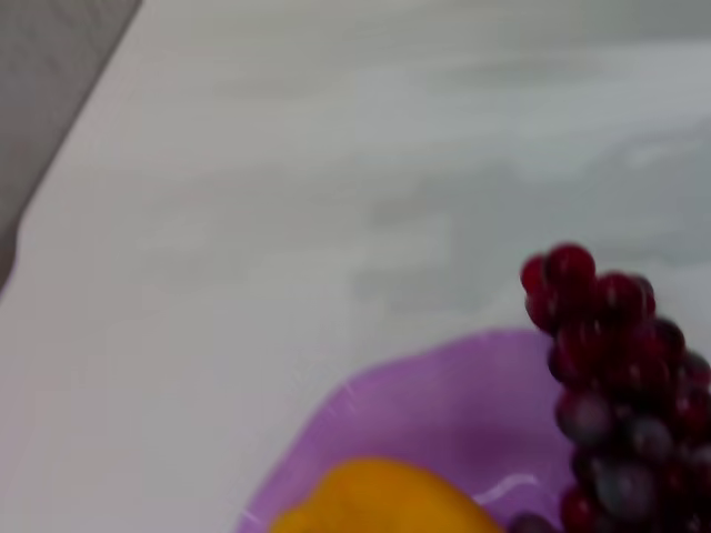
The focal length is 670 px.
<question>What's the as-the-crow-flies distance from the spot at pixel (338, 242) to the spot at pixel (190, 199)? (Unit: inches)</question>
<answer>roughly 5.7 inches</answer>
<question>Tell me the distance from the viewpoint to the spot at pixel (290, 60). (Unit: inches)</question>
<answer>The depth is 23.3 inches.</answer>
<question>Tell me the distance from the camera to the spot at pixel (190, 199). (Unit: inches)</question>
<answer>Estimated at 21.1 inches.</answer>
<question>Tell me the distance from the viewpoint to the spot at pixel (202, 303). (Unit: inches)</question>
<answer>18.5 inches from the camera.</answer>
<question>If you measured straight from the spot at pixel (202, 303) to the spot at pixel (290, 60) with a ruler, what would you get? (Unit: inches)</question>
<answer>They're about 9.6 inches apart.</answer>
